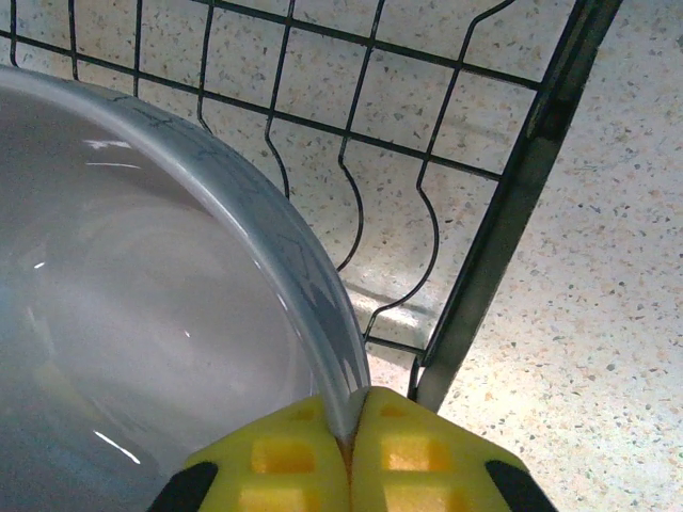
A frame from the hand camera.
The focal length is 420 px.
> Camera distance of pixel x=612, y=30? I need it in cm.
16.2 cm
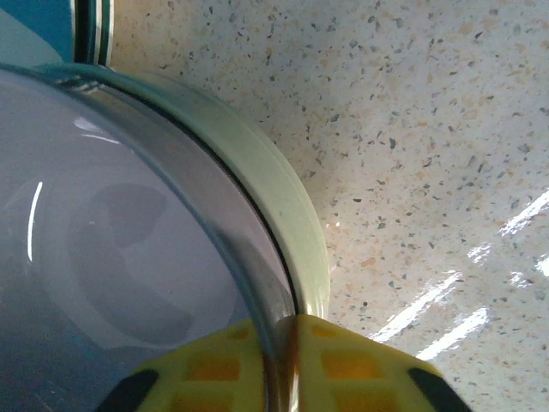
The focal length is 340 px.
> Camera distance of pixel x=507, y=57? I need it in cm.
11.4 cm
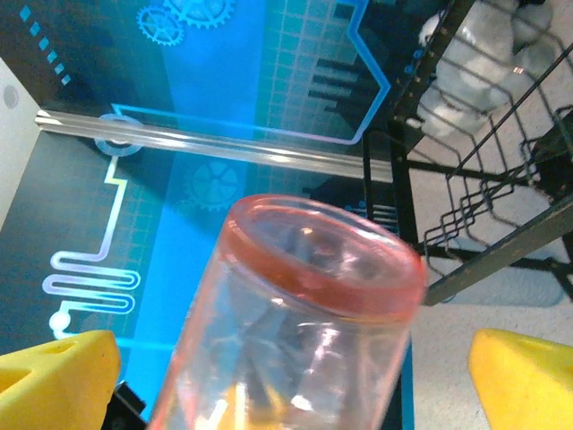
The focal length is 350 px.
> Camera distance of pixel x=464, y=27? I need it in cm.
46.6 cm
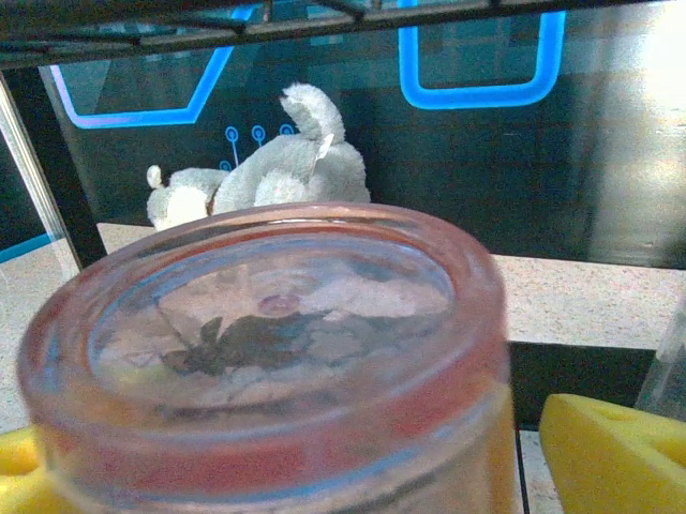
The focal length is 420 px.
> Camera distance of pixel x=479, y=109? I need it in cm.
37.1 cm
